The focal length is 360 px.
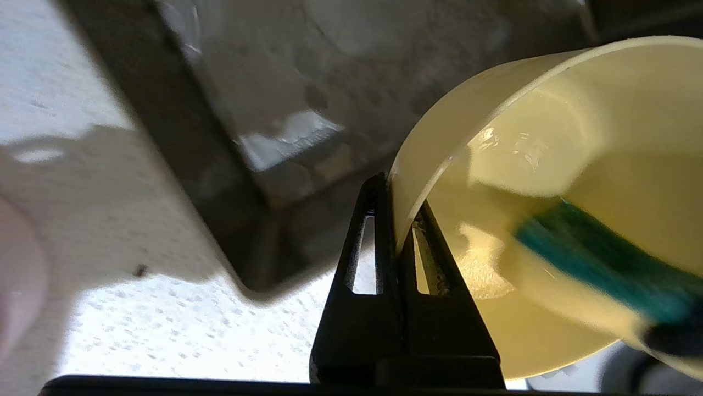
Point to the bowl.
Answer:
(577,138)

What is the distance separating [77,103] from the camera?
7.49 inches

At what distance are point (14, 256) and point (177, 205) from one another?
0.075 m

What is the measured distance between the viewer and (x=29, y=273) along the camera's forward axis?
0.584ft

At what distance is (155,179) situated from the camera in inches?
8.02

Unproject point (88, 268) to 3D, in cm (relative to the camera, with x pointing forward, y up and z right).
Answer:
(20.2, -3.7, -15.1)

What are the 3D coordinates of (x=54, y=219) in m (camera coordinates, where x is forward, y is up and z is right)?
(0.195, -0.009, -0.165)

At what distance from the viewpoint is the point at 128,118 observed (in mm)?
196

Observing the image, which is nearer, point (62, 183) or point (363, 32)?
point (62, 183)

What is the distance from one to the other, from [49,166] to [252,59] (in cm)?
26.3

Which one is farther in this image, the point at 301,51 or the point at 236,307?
the point at 301,51

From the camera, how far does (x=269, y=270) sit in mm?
252

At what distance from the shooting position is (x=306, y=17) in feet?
1.343

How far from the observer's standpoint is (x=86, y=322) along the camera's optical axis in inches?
8.10

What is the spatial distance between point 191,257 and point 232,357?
0.231 feet

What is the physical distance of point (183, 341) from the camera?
8.62 inches
